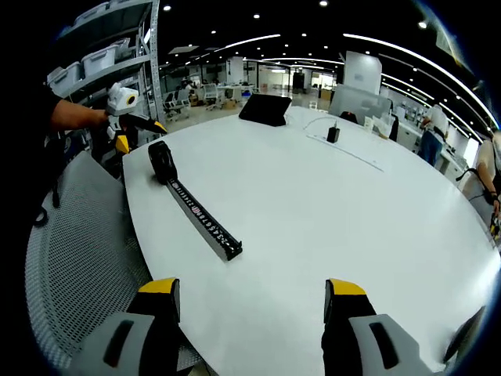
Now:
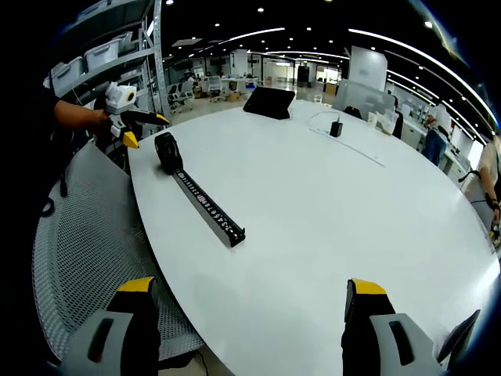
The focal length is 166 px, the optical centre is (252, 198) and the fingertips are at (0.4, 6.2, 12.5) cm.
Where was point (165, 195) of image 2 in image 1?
[159, 205]
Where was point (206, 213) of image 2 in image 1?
[201, 225]
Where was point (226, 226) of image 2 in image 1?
[222, 239]
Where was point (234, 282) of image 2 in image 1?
[230, 296]
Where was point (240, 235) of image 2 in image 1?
[237, 248]
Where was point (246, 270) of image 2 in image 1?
[243, 284]
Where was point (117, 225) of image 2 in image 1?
[110, 236]
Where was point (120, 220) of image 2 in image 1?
[114, 231]
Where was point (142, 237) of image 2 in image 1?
[136, 249]
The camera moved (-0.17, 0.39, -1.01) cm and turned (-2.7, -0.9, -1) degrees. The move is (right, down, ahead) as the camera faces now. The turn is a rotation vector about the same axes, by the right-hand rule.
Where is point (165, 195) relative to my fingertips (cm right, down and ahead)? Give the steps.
Same point in image 1: (159, 205)
Lens distortion: too large to triangulate
Depth by eye ≈ 28.8 cm
Right of the camera ≈ -16.7 cm
Down from the camera ≈ -0.6 cm
Offset = (right, down, depth) − fingertips = (-16.7, -0.6, 28.8) − (0.4, 6.2, 12.5) = (-17.1, -6.8, 16.3) cm
Between the fingers? no
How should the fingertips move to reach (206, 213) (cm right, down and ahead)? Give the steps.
Same point in image 1: (201, 225)
Lens distortion: small
Without the rotation = (201, 225) rotated by (2.7, 0.9, 1) degrees = (204, 216)
Shift in y = 216 − 213 = 3 px, too small to triangulate
Depth by eye ≈ 25.1 cm
Right of the camera ≈ -7.2 cm
Down from the camera ≈ 2.3 cm
Offset = (right, down, depth) − fingertips = (-7.2, 2.3, 25.1) − (0.4, 6.2, 12.5) = (-7.6, -3.9, 12.6) cm
Between the fingers? no
